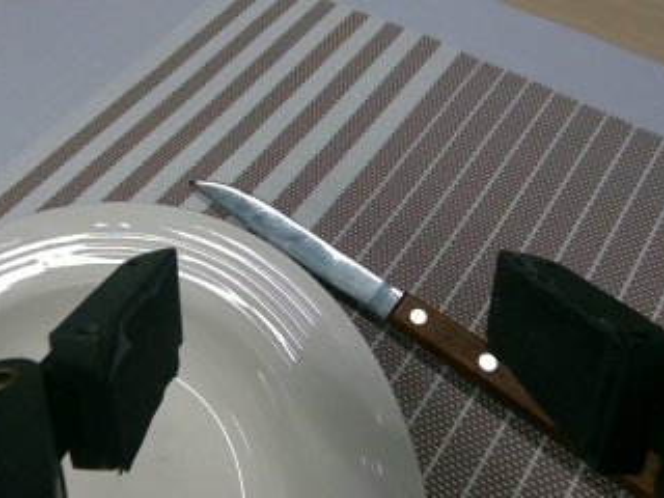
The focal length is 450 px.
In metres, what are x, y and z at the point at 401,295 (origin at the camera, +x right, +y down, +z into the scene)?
(0.026, 0.018, 0.172)

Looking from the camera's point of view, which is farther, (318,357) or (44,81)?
(44,81)

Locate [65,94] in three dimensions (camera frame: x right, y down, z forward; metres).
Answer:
(-0.148, -0.086, 0.238)

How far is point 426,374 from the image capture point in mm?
166

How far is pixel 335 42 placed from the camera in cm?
24.9

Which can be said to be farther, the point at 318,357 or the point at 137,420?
the point at 318,357

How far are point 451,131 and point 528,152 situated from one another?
3.5 cm

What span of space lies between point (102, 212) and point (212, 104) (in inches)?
3.78

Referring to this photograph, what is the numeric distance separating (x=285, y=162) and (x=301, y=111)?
0.033 meters

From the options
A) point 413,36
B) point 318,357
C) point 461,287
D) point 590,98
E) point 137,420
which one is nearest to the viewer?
point 137,420

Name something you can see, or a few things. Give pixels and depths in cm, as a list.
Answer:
- steel table knife (345,274): 17.9 cm

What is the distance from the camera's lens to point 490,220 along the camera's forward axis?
7.67 inches

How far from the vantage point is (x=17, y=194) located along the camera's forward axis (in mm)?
207

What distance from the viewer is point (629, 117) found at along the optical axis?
8.63 inches

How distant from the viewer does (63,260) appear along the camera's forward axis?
0.155 metres

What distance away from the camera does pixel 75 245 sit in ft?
0.514

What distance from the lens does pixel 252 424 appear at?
14.2 cm
